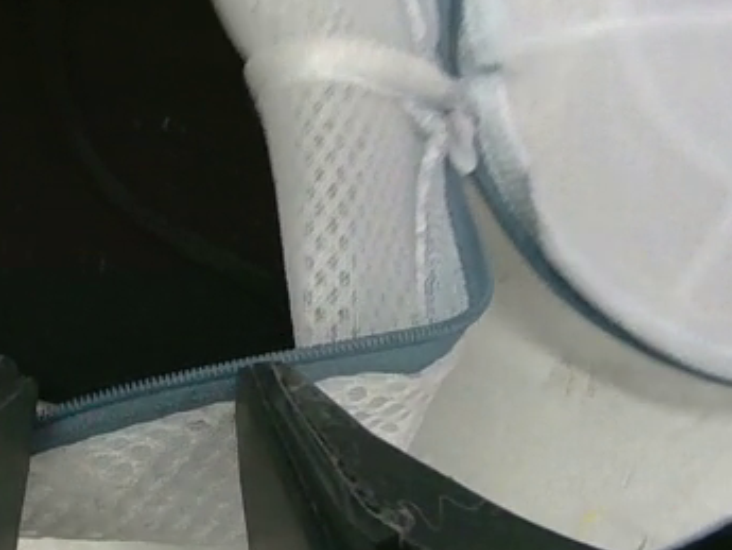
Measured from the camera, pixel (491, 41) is 25.3 centimetres away.
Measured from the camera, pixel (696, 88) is 26.4 centimetres away.
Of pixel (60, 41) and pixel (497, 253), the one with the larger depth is pixel (497, 253).
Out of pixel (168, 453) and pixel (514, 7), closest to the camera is pixel (168, 453).
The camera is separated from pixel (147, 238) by 21.7 centimetres.
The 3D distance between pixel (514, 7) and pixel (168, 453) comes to 16.7 centimetres.
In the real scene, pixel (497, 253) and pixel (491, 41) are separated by 5.6 centimetres, point to point.
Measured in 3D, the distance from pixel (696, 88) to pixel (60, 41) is 16.5 centimetres.
